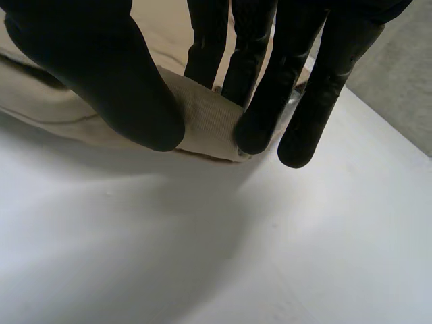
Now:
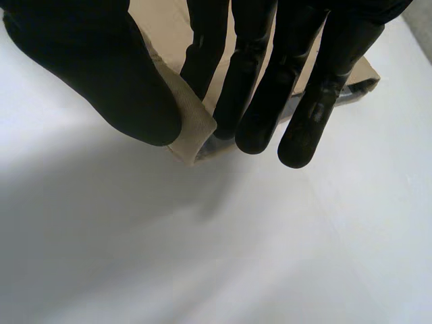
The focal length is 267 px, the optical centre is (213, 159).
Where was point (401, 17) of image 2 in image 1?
[374, 118]
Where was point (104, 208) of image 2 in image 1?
out of view
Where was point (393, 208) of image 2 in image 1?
out of view
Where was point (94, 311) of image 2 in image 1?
out of view
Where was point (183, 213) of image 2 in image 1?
out of view
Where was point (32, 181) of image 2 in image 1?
out of view
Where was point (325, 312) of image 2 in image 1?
out of view
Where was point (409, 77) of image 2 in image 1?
[412, 177]
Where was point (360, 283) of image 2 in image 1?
out of view
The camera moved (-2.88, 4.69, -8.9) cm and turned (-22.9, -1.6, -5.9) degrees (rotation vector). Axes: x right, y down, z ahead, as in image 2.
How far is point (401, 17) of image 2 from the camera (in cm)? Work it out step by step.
Same point in image 1: (374, 118)
Lens distortion: small
Corrected for the turn = (374, 118) rotated by (22.9, 1.6, 5.9) degrees = (419, 14)
Shift in x = 419 − 401 = 18 px
Pixels from centre = 419 − 213 = 206 px
Depth = (focal length × move right − pixels from centre × move ahead) ÷ shift = (267 × (-2.88) − 206 × (-8.9)) ÷ 18 = (-768.96 − (-1833.4)) ÷ 18 = 1064.44 ÷ 18 = 59.1 cm
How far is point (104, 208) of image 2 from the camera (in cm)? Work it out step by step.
Same point in image 1: out of view, so can't triangulate
Depth by eye ≈ 17.0 cm
